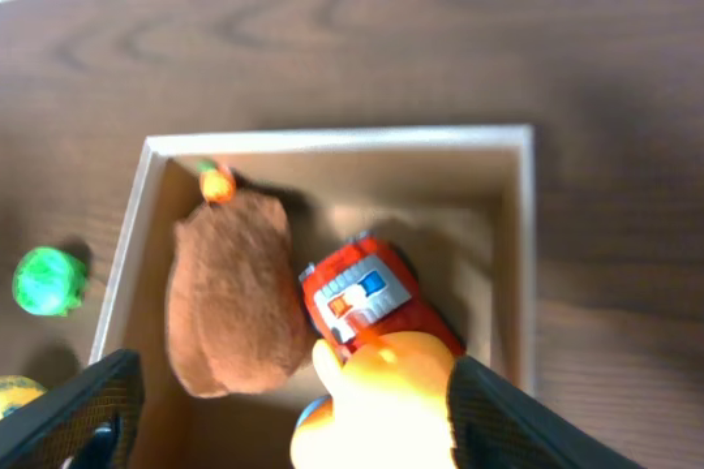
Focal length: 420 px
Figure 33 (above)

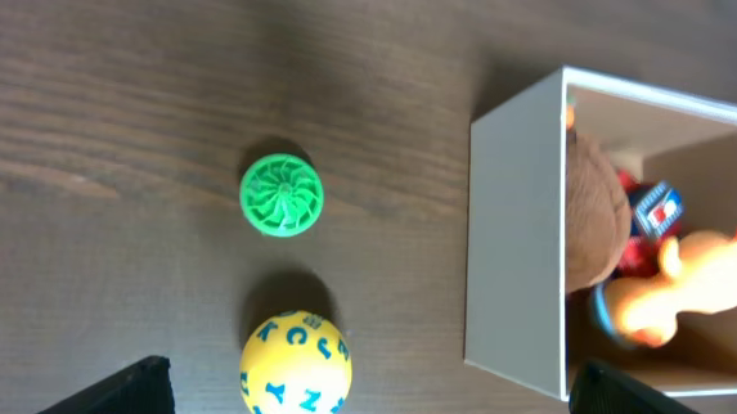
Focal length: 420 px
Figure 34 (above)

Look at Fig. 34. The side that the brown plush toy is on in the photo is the right.
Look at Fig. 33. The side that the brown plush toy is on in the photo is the left.
